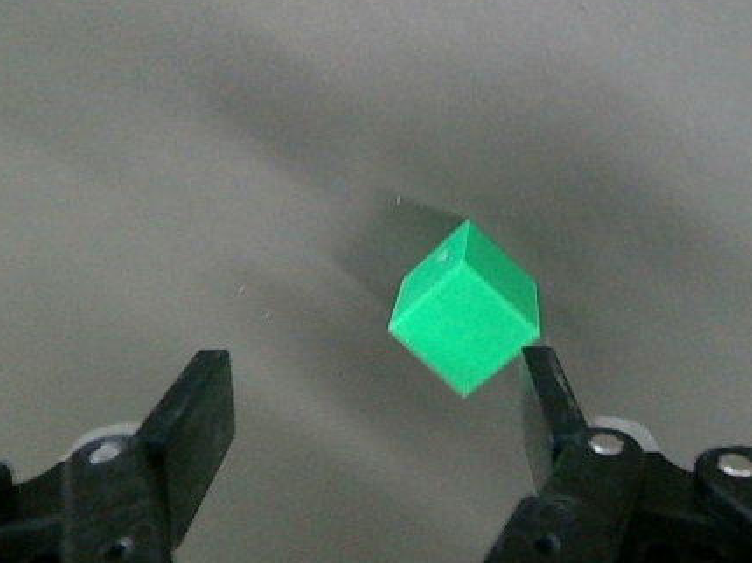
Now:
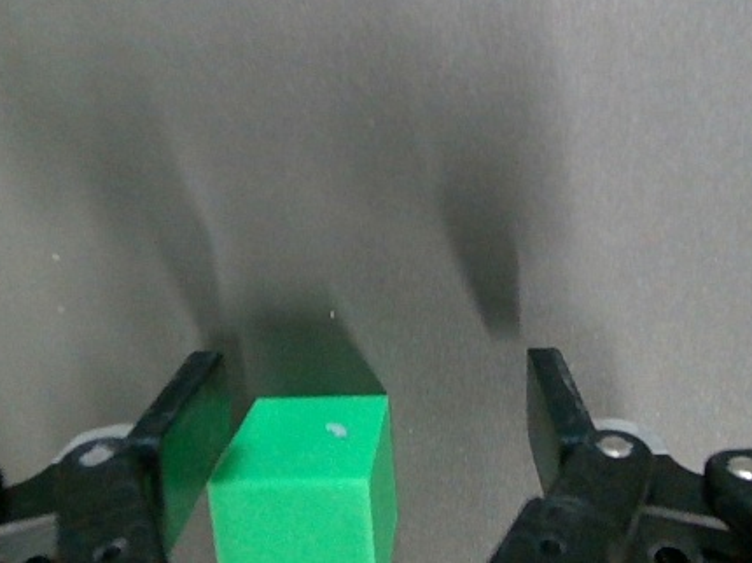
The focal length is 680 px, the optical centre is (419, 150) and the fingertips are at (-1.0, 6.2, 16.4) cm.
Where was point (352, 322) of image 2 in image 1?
[417, 198]
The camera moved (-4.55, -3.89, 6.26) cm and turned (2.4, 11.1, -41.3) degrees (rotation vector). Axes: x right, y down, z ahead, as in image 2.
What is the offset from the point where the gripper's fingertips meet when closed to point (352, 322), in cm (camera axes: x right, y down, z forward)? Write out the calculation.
Match in image 1: (417, 198)
Lens distortion: small
Corrected for the turn = (417, 198) rotated by (-2.4, -11.1, 41.3) degrees = (252, 166)
Disparity in y = 166 - 322 = -156 px
Pixels from centre = 166 - 150 = 16 px
Depth = (focal length * move down - pixels from centre * move ahead) / disparity = (680 * (-3.89) - 16 * 6.26) / (-156) = (-2645.2 - 100.16) / (-156) = -2745.36 / (-156) = 17.6 cm
Right of the camera = (x - centre x) * depth / focal length = (352 - 419) * 17.6 / 680 = -1.7 cm
Down from the camera = (y - centre y) * depth / focal length = (322 - 150) * 17.6 / 680 = 4.5 cm
From the fingertips = (right, down, depth) - fingertips = (-1.7, 4.5, 17.6) - (-1.0, 6.2, 16.4) = (-0.7, -1.7, 1.2) cm
Between the fingers? maybe
